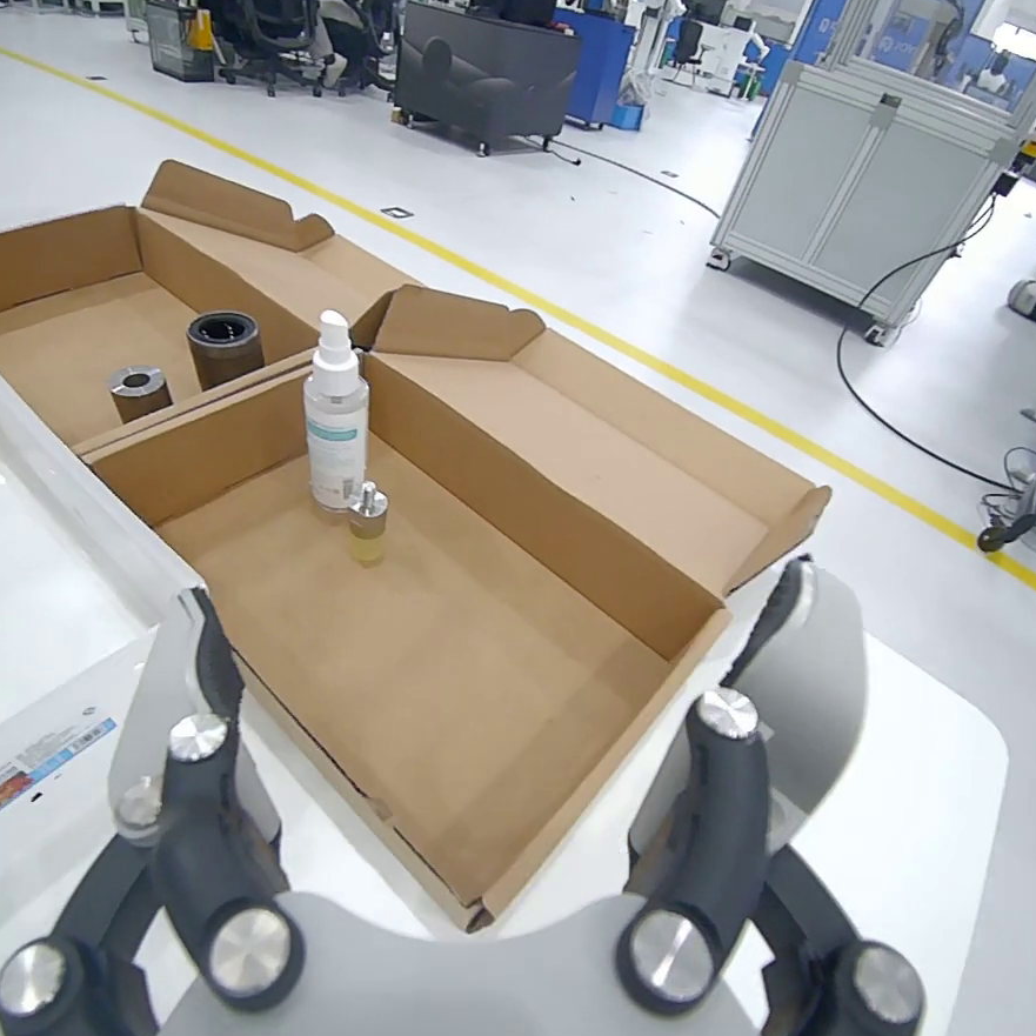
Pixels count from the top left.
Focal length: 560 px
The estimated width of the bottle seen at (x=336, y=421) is 0.040 m.
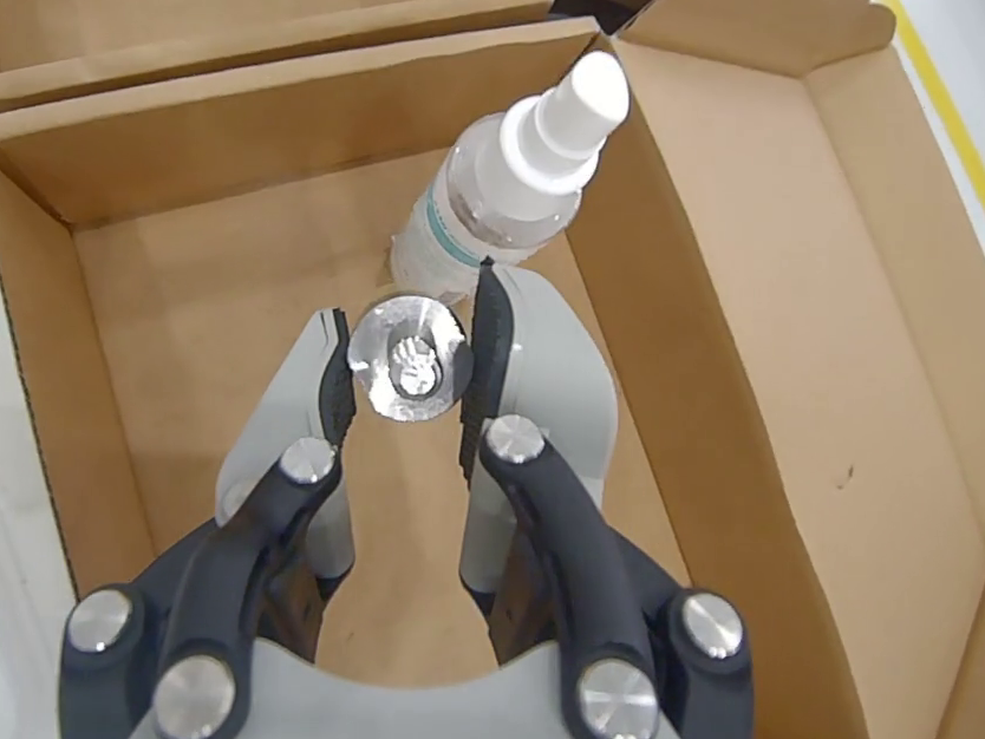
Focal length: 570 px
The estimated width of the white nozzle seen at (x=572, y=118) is 0.017 m.
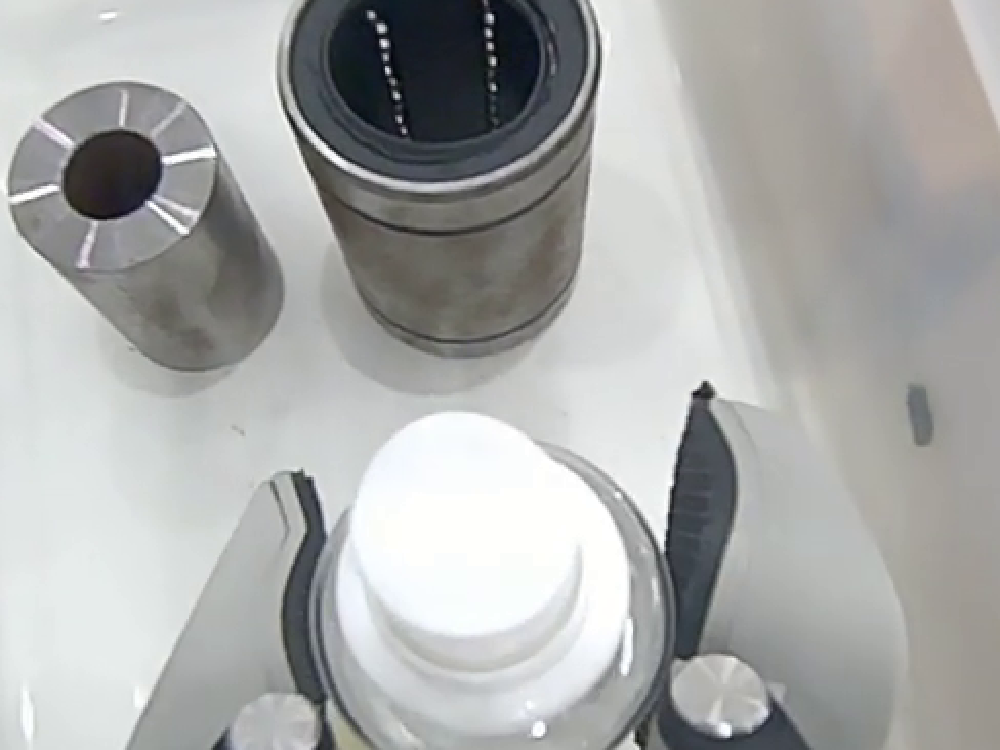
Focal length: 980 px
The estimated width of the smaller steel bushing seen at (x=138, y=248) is 0.035 m.
